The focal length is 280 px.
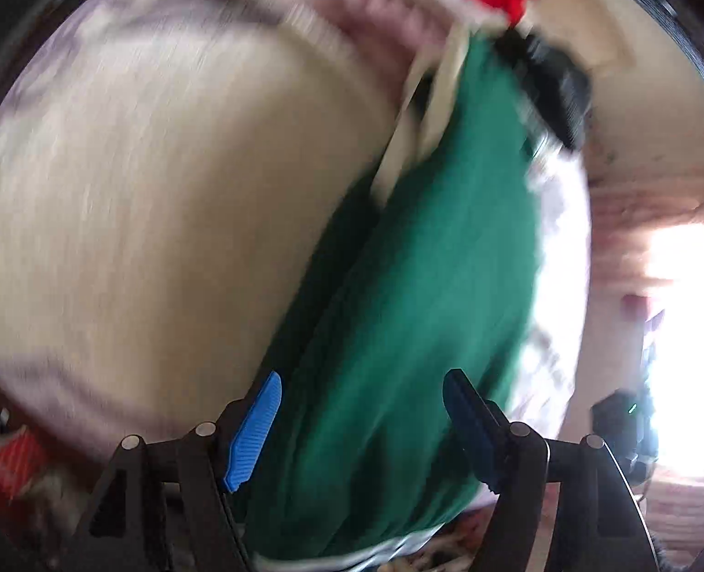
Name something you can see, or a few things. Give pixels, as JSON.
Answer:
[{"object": "black garment", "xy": [555, 91]}, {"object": "green garment", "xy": [430, 279]}, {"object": "bright window", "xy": [679, 330]}]

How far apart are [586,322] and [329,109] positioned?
1638 mm

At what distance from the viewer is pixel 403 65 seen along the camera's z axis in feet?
0.812

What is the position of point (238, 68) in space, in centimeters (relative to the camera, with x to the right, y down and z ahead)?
(-9.0, -17.1, 15.9)

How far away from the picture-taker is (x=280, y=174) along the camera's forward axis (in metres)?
0.181

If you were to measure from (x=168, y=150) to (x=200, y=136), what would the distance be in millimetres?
24

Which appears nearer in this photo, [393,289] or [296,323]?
[393,289]

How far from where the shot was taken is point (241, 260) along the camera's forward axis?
169 millimetres

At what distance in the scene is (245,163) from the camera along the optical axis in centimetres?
16.8

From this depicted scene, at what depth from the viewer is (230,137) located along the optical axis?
16.2 centimetres

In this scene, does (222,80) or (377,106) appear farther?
(377,106)

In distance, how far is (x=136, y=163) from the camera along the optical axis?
13.0 centimetres

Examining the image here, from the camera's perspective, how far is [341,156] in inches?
8.05

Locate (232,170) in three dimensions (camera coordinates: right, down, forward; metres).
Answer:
(-0.079, -0.076, 0.164)

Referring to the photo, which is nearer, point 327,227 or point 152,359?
point 152,359

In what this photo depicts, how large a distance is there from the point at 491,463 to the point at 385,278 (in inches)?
3.72

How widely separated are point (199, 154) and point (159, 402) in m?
0.161

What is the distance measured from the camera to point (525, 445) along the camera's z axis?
5.8 centimetres
